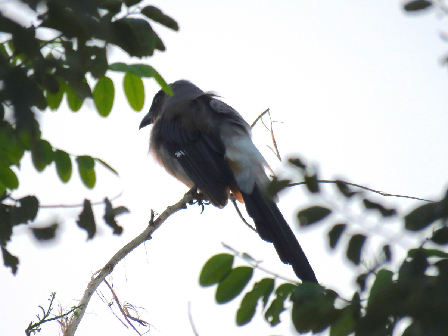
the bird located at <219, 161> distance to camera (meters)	0.776
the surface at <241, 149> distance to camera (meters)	0.792
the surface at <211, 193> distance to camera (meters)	0.756
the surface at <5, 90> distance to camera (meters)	0.355
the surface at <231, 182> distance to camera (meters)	0.762
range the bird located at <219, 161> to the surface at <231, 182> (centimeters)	2.9
